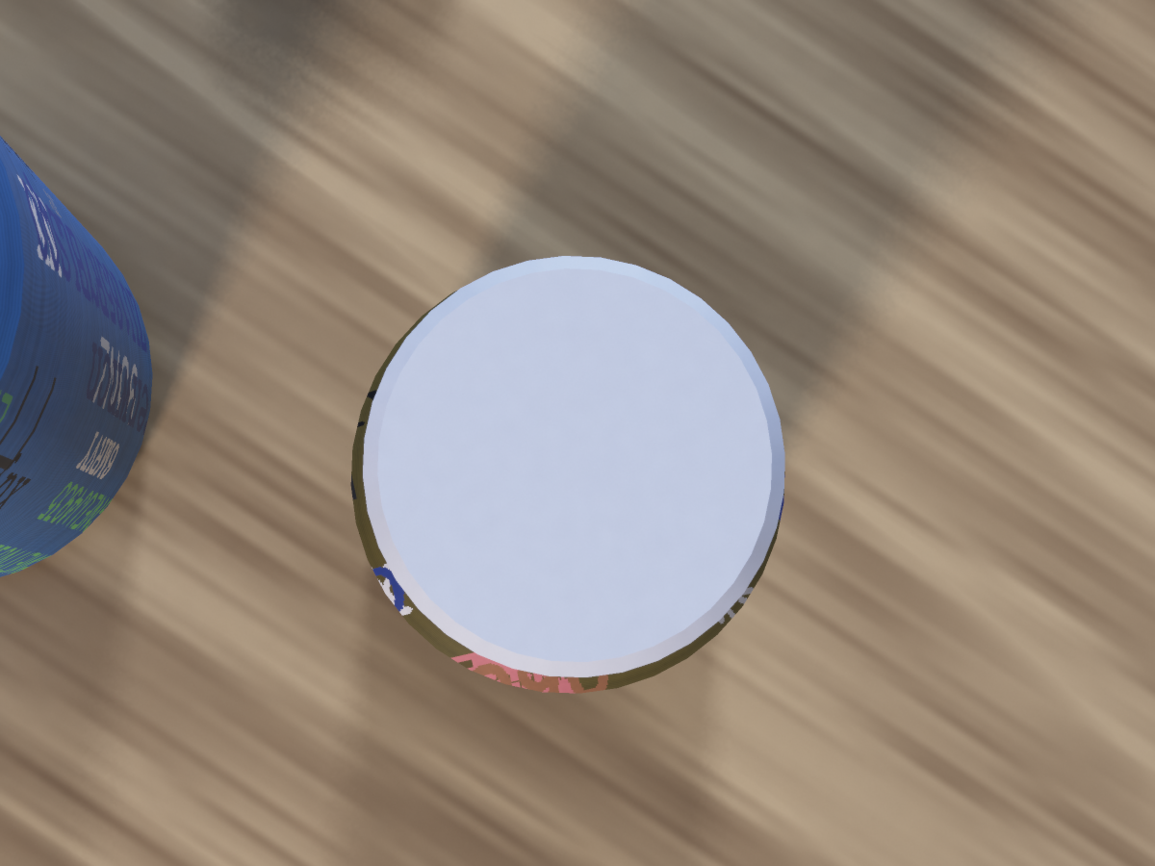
distance camera to the jar at (569, 474) - 307 millimetres.
the spot at pixel (600, 687) depth estimate - 324 millimetres.
est. distance the spot at pixel (684, 409) to the jar at (569, 474) - 17 millimetres.
the spot at pixel (1142, 555) to the spot at pixel (1098, 164) dist - 70 millimetres.
spatial distance the spot at pixel (451, 543) to the spot at pixel (600, 687) - 34 millimetres.
depth reading for the spot at pixel (757, 510) - 308 millimetres.
